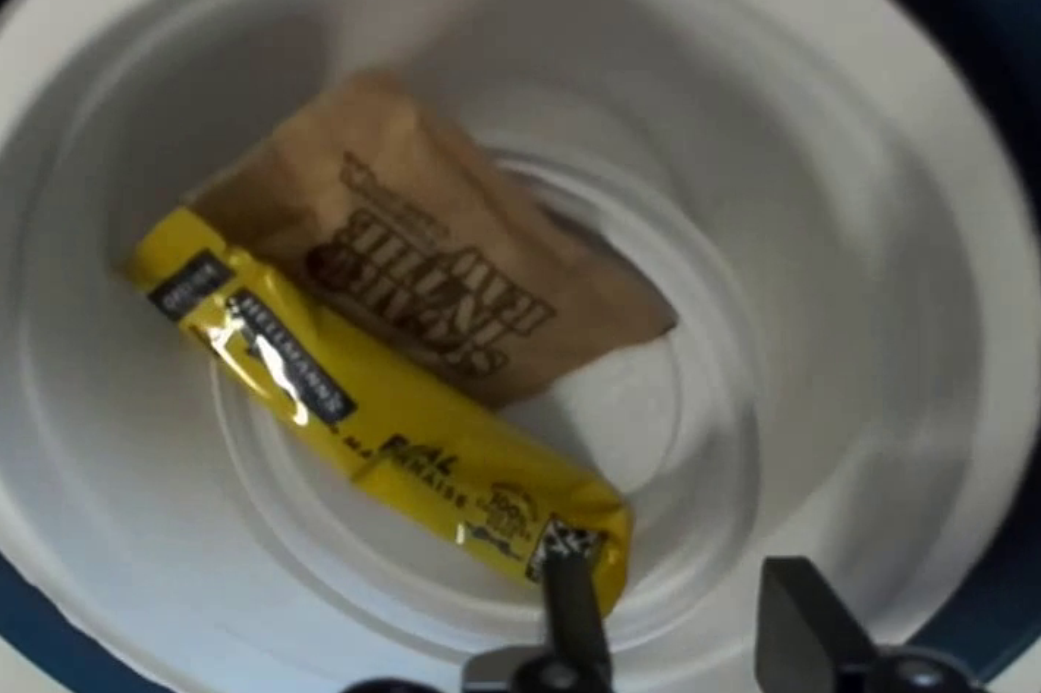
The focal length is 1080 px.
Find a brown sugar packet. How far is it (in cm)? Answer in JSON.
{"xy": [440, 239], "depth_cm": 15.6}
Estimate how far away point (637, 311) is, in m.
0.162
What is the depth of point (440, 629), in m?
0.204
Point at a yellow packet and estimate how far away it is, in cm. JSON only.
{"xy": [411, 430], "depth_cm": 17.4}
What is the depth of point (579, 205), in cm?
17.2
